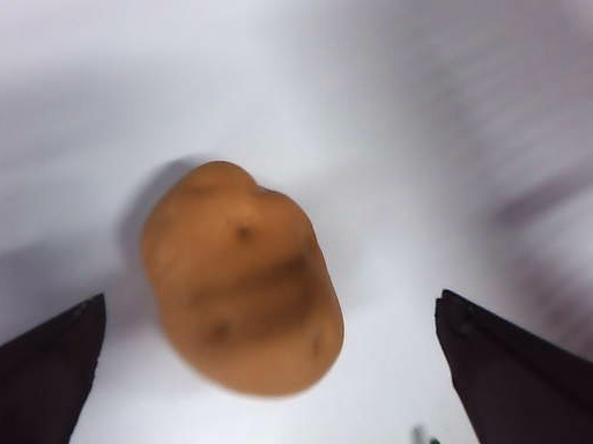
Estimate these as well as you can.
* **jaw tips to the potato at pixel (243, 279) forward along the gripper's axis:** 5 cm
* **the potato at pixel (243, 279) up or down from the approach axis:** Down
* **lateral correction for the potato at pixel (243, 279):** Left
